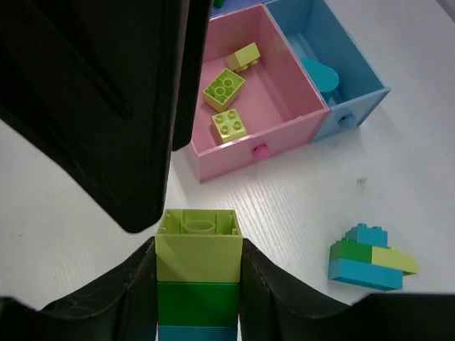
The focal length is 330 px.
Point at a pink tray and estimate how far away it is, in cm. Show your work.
Pixel: (281, 108)
Endpoints: (216, 17), (267, 156)
Size in pixels = sqrt((267 - 216)^2 + (156 - 17)^2) = 148 px
Physical size ≈ 17.8 cm
Distance from the camera = focal length * physical size / size in pixels = 330 * 17.8 / 148 = 39.7 cm
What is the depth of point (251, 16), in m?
0.400
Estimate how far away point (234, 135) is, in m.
0.386
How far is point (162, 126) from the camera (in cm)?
8.2
